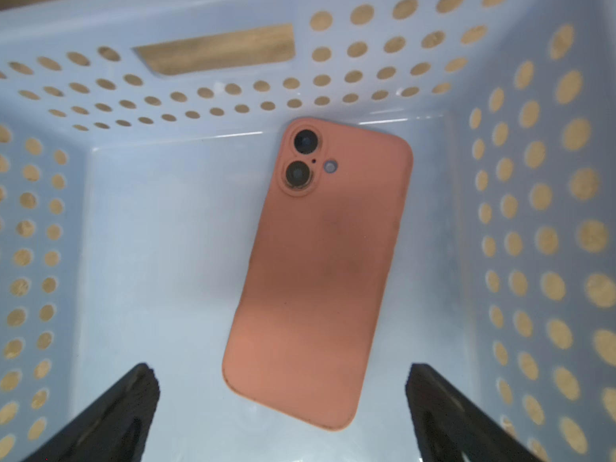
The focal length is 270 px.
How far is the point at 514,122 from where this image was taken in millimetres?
118

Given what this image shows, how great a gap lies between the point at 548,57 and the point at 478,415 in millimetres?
112

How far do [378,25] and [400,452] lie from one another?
0.19m

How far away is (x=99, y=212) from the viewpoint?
168mm

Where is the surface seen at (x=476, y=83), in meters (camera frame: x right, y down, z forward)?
(0.082, -0.068, 0.140)

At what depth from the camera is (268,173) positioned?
16.7 centimetres

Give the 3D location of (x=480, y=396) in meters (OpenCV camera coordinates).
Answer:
(0.088, 0.079, 0.147)

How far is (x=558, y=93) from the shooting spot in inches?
3.88

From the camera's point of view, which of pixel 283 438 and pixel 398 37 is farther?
pixel 283 438

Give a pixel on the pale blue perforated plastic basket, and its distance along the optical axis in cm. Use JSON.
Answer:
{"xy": [70, 281], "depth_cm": 15.4}

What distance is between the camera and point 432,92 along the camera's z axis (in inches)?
5.77

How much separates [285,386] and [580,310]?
12.2cm

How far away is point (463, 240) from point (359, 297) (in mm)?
65

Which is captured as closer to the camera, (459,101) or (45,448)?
(45,448)

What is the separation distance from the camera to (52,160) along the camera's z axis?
5.74 inches

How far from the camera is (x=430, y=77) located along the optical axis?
0.14 metres

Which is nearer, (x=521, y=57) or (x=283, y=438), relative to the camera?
(x=521, y=57)

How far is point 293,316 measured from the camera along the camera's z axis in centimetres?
14.7
